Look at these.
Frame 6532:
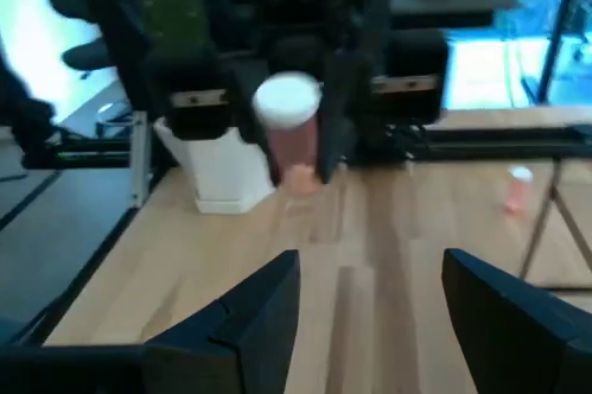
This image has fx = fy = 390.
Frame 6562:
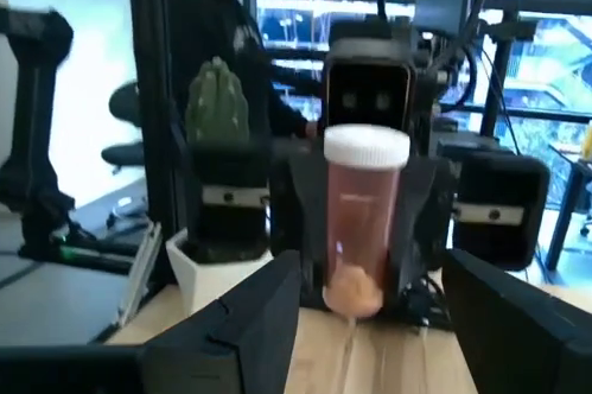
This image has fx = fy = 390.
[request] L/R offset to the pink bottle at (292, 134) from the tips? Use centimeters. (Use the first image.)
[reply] left by 3.2
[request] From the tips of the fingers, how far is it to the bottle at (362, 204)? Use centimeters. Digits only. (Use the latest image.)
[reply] 1.9
